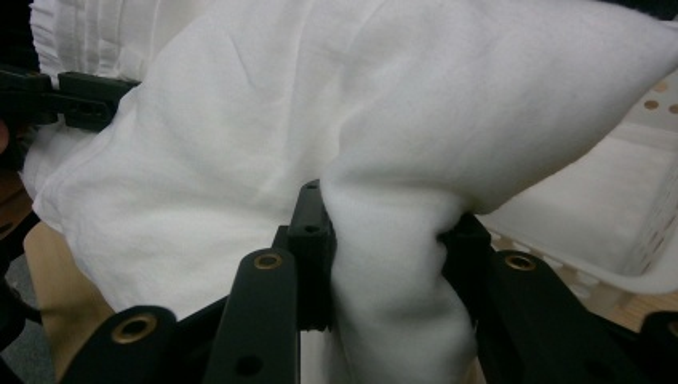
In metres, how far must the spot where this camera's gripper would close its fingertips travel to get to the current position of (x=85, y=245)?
0.10

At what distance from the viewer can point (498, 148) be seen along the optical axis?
61mm

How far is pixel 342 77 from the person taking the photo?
8.1 centimetres

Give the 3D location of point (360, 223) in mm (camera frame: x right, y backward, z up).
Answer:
(4, -69, -6)

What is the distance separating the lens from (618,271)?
0.724ft

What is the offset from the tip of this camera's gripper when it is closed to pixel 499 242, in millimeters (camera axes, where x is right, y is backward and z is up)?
(82, -82, -22)

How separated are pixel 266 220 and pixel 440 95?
0.06 meters

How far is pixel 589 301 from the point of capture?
174 millimetres

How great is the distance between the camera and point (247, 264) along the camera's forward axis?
0.07 m

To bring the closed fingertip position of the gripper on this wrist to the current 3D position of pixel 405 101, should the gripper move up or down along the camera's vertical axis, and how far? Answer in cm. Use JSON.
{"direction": "up", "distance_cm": 2.3}

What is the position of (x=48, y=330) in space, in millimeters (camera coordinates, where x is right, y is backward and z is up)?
(-262, -313, -126)

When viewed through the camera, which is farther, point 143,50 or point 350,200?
point 143,50

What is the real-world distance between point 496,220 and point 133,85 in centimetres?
24.8

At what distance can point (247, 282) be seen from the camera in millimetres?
63

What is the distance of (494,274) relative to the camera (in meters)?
0.07

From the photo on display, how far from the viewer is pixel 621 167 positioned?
0.27 meters

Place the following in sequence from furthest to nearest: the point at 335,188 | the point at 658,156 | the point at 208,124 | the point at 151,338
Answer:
the point at 658,156 > the point at 208,124 > the point at 335,188 > the point at 151,338

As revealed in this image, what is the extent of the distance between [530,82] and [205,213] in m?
0.09

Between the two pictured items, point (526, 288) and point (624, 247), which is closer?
point (526, 288)

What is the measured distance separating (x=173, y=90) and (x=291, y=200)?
5.3 centimetres

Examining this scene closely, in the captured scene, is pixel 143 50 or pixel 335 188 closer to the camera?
pixel 335 188

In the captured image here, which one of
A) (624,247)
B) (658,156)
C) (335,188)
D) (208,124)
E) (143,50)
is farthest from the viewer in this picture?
(658,156)

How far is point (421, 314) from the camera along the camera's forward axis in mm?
69

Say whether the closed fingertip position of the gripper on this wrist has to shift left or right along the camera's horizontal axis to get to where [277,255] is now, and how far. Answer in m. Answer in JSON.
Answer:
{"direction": "left", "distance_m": 0.021}

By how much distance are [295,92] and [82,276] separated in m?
0.37

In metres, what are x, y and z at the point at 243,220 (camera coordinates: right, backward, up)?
(-0.027, -0.100, -0.008)
